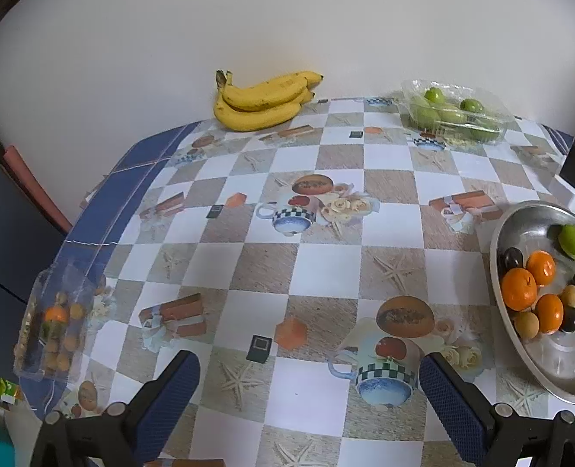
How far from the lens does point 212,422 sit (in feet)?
0.615

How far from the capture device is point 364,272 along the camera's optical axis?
0.248 metres

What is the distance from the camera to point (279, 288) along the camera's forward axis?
26.0cm

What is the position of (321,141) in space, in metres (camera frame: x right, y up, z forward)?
(0.051, 0.147, 0.403)

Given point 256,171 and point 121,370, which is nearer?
point 121,370

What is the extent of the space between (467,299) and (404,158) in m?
0.214

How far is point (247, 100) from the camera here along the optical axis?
455 millimetres

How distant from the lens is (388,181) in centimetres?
31.7

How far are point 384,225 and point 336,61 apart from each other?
385 millimetres

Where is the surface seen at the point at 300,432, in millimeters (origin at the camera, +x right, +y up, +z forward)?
(8, -157, 169)

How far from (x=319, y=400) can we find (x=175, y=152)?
534mm

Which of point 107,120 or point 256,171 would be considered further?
point 107,120

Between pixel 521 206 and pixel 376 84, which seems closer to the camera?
pixel 521 206

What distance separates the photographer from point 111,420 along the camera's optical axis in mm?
52

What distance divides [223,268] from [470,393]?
0.882 feet

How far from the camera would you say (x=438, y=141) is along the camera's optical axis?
354 mm

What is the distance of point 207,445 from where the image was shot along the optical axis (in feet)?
0.568

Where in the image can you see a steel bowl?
(562, 372)
